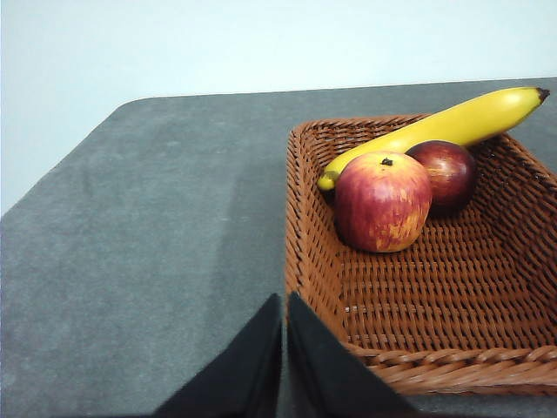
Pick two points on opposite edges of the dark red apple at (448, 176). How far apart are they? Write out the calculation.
Real size ≈ 5.5 cm
Endpoints: (434, 141), (460, 204)
Apparent size = √((460 - 434)² + (204 - 141)²) = 68 px
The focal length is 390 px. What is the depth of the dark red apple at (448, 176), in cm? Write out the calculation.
Depth = focal length × real size / apparent size = 390 × 5.5 / 68 = 31.5 cm
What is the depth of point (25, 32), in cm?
63.8
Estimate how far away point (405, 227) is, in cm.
27.7
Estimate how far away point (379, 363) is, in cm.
17.6
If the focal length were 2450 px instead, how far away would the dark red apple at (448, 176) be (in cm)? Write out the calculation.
Depth = focal length × real size / apparent size = 2450 × 5.5 / 68 = 198.2 cm
